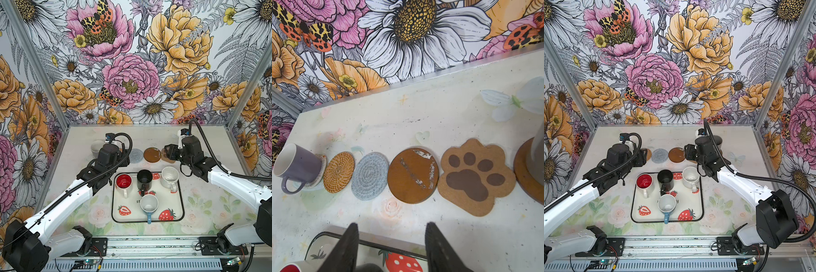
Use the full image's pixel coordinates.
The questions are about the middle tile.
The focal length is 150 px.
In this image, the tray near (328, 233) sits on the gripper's left.
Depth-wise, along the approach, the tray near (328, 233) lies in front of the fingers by 15.4 centimeters.
